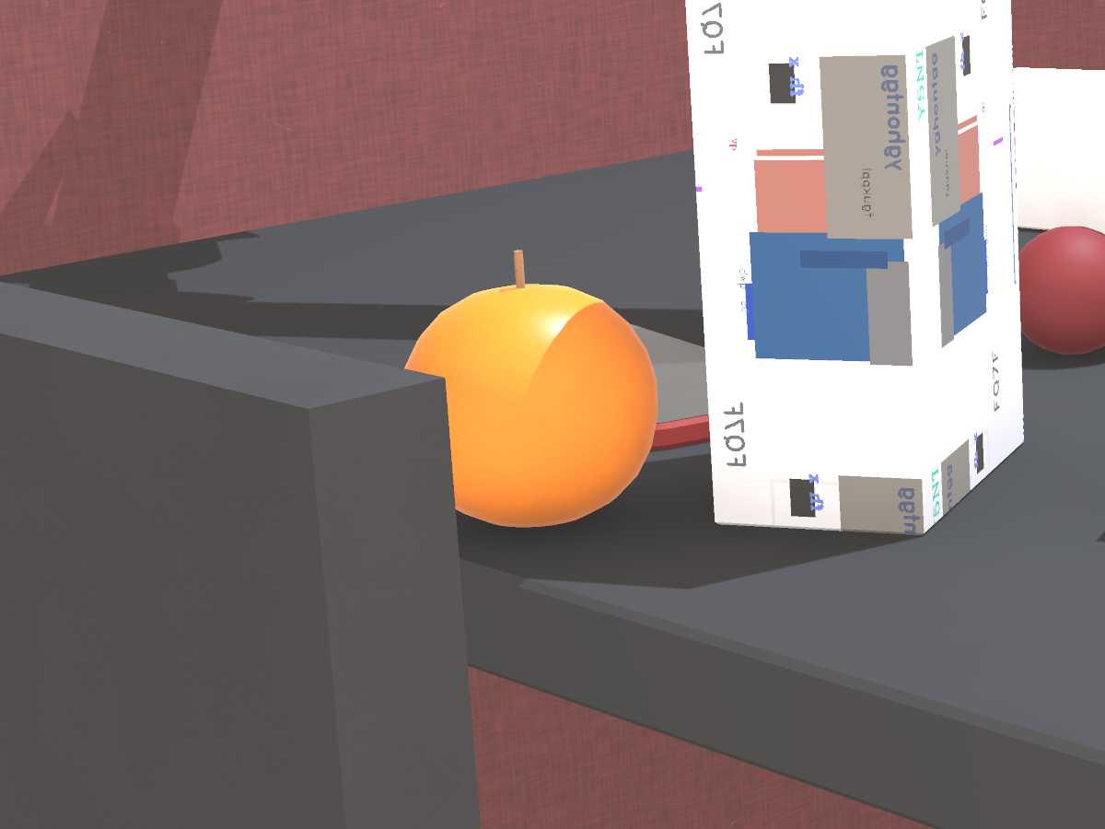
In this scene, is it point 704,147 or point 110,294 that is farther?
point 110,294

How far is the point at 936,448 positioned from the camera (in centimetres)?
73.4

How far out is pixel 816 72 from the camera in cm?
70.9

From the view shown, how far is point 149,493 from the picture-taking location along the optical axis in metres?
0.361

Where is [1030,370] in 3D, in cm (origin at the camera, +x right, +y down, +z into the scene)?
(15.6, -1.4, 90.7)

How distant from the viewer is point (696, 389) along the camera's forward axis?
0.877 m

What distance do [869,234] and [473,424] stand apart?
11.5 centimetres

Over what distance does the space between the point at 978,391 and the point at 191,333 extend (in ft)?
1.399

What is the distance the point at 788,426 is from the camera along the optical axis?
0.735m

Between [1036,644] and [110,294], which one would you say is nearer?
[1036,644]

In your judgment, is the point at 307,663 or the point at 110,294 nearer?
the point at 307,663

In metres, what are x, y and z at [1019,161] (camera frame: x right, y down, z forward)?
(0.196, -0.106, 1.162)

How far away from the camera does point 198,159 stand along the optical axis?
1348mm

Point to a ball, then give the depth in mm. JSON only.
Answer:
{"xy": [1064, 290], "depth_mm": 903}

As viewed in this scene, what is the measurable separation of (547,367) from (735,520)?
0.068m

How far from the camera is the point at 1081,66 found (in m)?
1.735

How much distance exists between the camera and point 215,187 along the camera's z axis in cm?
135.6

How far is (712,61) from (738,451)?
10.5 centimetres
